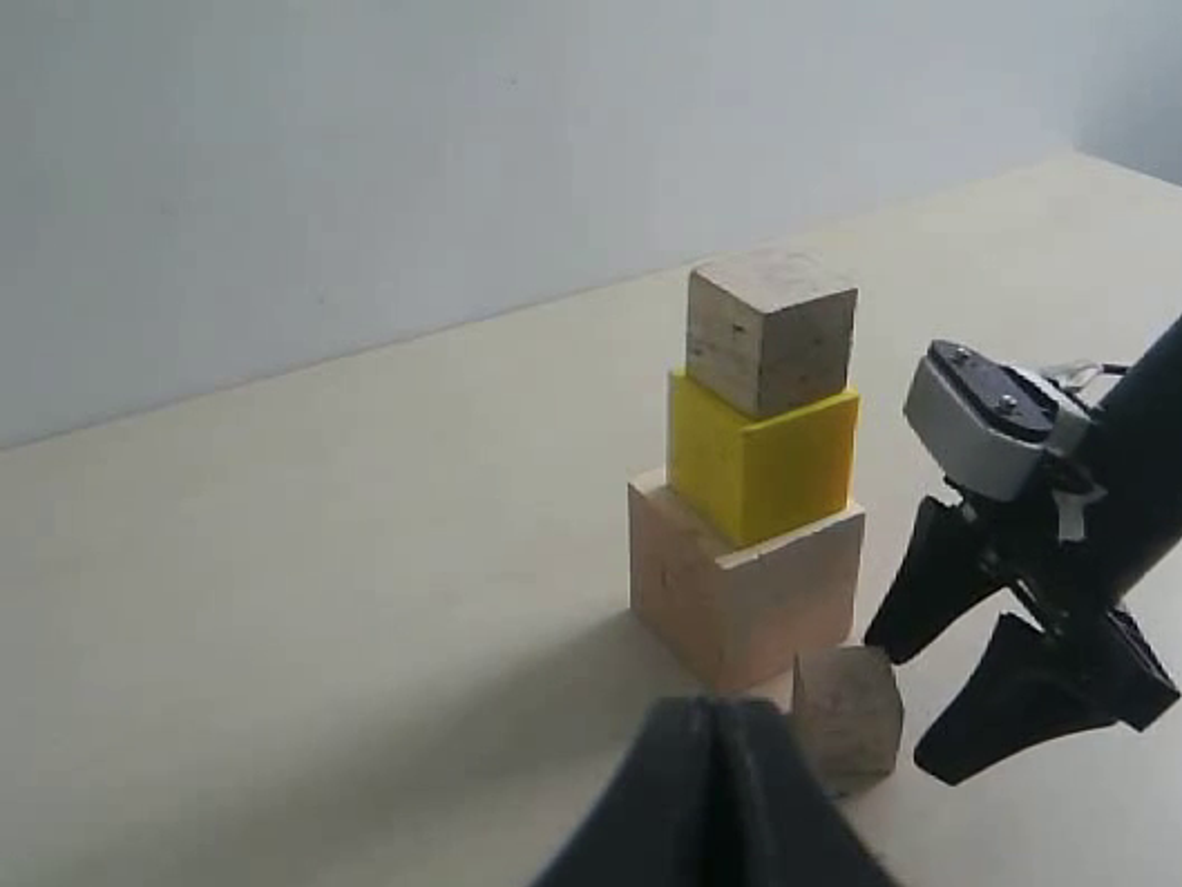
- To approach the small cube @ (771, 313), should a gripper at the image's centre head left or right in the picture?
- Right
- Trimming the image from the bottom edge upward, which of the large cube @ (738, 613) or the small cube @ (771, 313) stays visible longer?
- The small cube
